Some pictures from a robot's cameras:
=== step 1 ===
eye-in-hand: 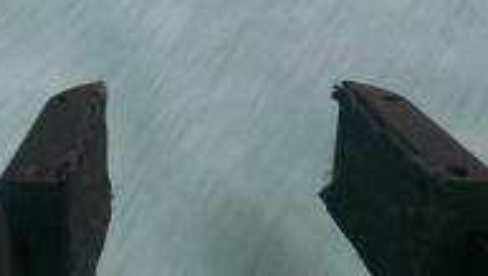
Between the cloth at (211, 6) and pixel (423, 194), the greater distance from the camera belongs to the cloth at (211, 6).
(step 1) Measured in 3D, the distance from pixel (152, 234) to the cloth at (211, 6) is 8.3 cm.
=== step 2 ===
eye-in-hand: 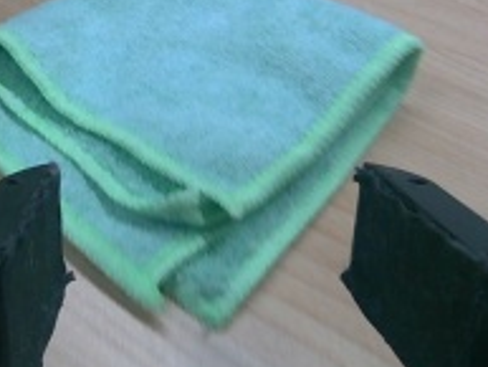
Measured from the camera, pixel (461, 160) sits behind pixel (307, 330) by 4.6 cm.
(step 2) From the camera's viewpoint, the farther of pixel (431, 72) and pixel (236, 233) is pixel (431, 72).
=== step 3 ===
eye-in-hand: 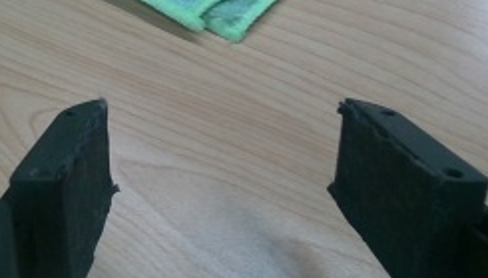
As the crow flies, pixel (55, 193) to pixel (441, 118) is 14.4 cm.
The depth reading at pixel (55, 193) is 6.0 cm.
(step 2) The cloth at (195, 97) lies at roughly 17.5 cm from the camera.
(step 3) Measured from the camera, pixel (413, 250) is 7.4 cm away.
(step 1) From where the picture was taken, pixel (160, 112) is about 16.3 cm away.
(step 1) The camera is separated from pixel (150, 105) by 16.5 cm.
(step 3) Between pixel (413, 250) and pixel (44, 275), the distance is 5.7 cm.
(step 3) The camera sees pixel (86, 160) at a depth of 7.2 cm.
